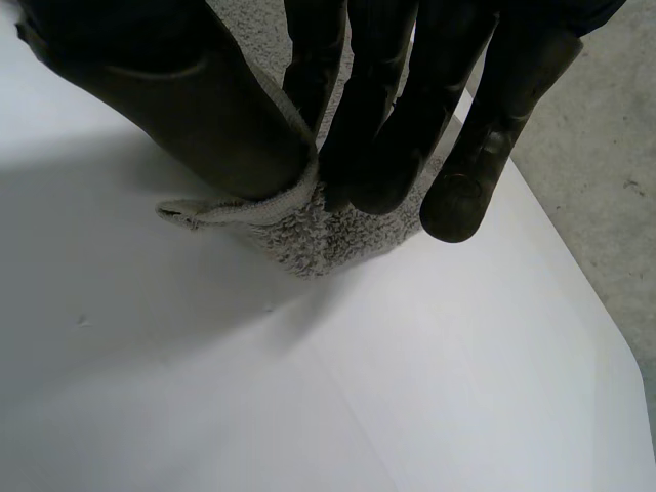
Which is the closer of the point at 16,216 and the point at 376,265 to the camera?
the point at 16,216

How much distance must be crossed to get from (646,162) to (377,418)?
547mm

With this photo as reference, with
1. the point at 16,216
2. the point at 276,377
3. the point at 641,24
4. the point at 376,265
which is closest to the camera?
the point at 16,216

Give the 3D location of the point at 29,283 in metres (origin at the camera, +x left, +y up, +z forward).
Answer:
(0.079, -0.011, 0.107)

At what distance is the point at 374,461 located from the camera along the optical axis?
0.16m

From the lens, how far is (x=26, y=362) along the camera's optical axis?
0.10 meters

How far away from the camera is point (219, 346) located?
134 millimetres

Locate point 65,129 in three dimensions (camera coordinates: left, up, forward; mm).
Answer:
(82, 36, 126)

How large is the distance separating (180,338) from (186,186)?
55 mm

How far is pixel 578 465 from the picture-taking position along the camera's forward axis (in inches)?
11.42

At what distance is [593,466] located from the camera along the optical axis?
31.0 cm

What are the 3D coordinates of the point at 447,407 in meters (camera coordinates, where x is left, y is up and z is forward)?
(-0.062, -0.083, 0.203)

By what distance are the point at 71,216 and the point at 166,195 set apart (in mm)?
30

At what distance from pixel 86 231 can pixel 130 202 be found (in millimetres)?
17

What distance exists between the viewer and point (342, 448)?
15.1 centimetres

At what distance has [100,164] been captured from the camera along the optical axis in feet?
0.42

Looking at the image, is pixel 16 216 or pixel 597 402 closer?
pixel 16 216

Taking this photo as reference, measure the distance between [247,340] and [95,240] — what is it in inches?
2.30

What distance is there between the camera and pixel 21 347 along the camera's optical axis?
0.10 m

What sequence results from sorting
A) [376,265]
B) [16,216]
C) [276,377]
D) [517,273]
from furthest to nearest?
[517,273], [376,265], [276,377], [16,216]

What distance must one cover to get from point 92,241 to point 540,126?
1.982 feet

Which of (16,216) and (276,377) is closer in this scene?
(16,216)

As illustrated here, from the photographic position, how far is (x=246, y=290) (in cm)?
14.8
